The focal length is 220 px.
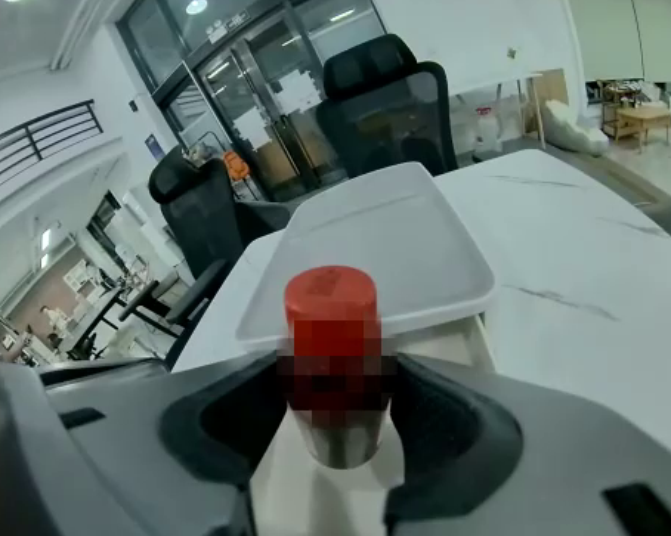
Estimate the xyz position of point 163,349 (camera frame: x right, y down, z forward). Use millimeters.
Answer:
(-1800, 885, 1983)

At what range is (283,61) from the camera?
2082 millimetres

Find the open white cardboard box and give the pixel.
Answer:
[321,517]

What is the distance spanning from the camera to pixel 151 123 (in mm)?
2461

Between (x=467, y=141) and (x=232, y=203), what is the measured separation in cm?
251.7

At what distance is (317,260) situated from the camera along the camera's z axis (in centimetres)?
20.7

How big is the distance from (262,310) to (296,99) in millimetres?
3152

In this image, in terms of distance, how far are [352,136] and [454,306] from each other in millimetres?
852

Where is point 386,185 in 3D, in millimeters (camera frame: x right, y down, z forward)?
(63, -101, 258)

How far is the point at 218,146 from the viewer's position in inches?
105.66

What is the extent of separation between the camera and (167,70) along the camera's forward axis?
217.1cm

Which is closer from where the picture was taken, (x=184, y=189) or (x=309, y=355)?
(x=309, y=355)

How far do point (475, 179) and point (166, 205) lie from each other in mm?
1170

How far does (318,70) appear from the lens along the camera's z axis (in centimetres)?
212.1

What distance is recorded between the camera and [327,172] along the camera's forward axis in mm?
3041

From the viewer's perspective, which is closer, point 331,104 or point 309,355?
point 309,355

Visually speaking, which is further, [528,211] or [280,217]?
[280,217]

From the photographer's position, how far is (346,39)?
6.060ft
